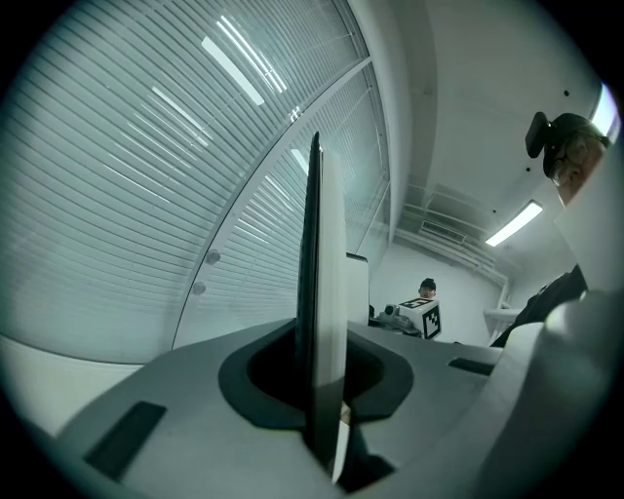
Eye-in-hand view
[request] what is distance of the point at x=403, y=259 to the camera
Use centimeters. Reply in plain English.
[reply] The depth of the point at x=403, y=259 is 326.8 cm.
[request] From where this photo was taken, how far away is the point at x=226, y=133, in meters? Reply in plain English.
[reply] In this image, the depth of the point at x=226, y=133 is roughly 0.297 m.
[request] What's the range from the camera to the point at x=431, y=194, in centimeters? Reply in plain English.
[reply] Along the camera's viewing axis, the point at x=431, y=194 is 240.2 cm out.
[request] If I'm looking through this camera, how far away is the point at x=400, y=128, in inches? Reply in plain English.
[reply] The point at x=400, y=128 appears at a camera distance of 44.8 in.
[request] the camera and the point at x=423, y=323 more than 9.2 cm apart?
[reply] yes
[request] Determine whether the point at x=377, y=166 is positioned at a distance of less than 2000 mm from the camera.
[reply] yes
